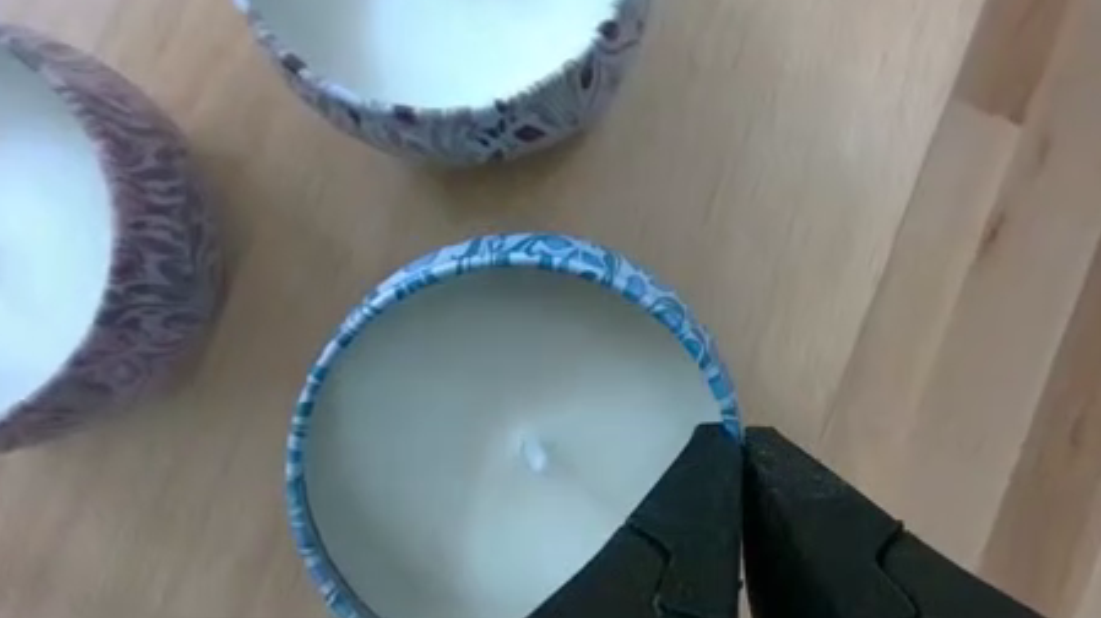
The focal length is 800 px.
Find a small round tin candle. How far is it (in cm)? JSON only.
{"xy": [445, 6], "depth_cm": 11.4}
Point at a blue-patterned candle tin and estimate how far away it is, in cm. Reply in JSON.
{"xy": [565, 256], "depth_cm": 10.7}
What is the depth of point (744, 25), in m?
0.146
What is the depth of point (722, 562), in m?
0.069
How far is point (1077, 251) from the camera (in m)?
0.304
